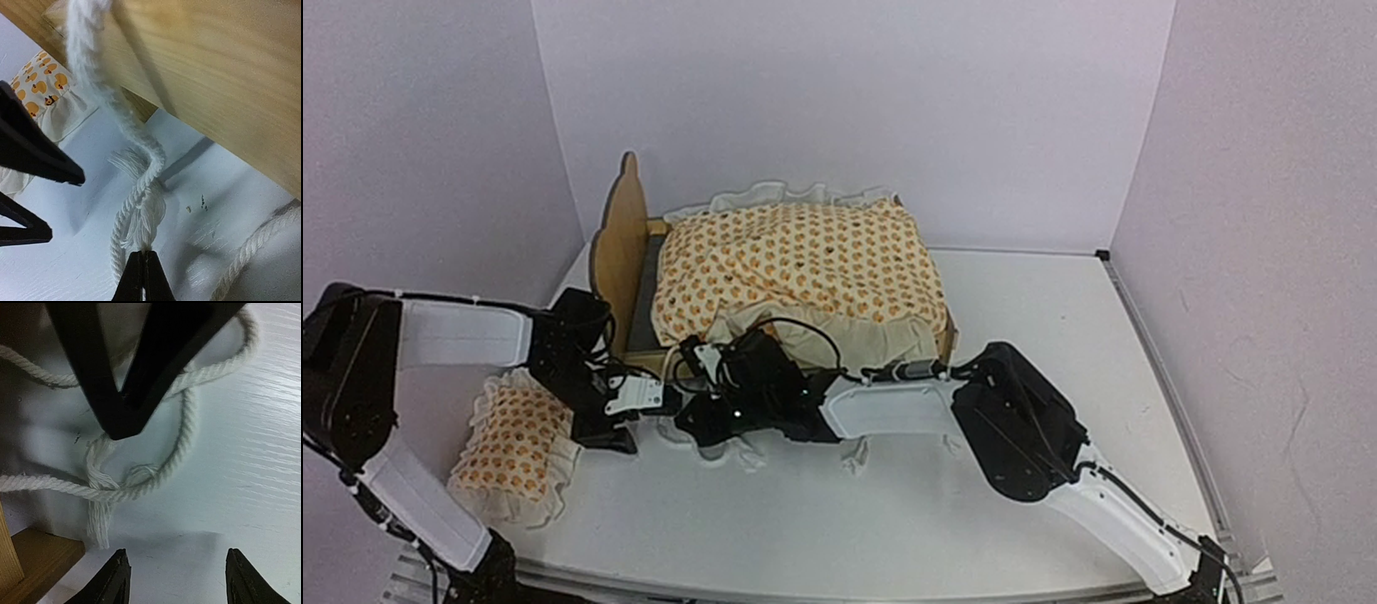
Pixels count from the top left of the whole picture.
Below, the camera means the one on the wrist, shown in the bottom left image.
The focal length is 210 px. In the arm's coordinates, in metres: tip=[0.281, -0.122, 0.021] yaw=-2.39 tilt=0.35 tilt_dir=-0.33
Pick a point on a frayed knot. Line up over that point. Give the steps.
Frayed knot: at (105, 485)
Going straight down, the gripper lands at: (185, 537)
Offset right in the image ≈ -0.047 m
Offset up in the image ≈ 0.029 m
Image right, in the arm's axes = (cos(yaw), sin(yaw)) = (cos(-2.39), sin(-2.39)) = (-0.731, -0.683)
Image up, in the arm's axes = (-sin(yaw), cos(yaw)) = (0.683, -0.731)
Move = offset right · image right + offset up · image up = -0.047 · (-0.731, -0.683) + 0.029 · (0.683, -0.731) = (0.054, 0.011) m
Goal = tip + move = (0.281, -0.122) + (0.054, 0.011) = (0.335, -0.111) m
Distance to move = √(0.054² + 0.011²) = 0.055 m
Lined up already (within 0.02 m)? 0.055 ≥ 0.02, so no
